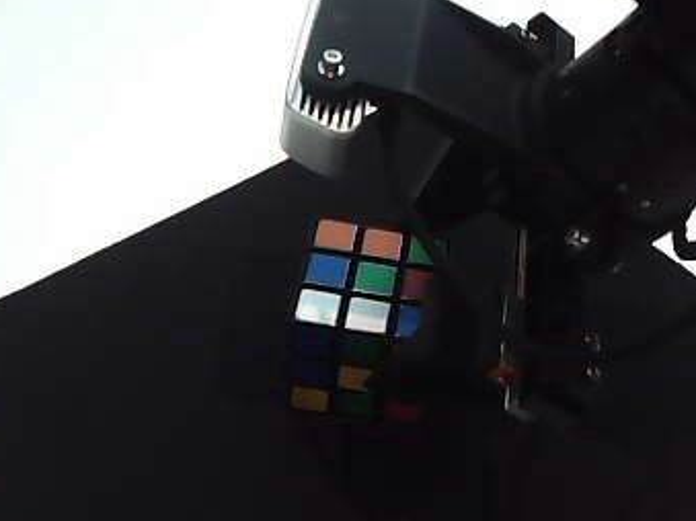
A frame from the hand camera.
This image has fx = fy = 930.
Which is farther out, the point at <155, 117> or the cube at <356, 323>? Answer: It would be the point at <155, 117>.
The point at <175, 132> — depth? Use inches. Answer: Depth: 19.9 in.
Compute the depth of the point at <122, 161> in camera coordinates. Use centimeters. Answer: I'd estimate 48.7 cm.
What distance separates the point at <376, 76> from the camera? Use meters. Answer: The camera is 0.270 m from the point at <376, 76>.
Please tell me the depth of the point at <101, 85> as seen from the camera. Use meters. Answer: Estimated at 0.527 m.
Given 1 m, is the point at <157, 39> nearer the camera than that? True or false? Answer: True.
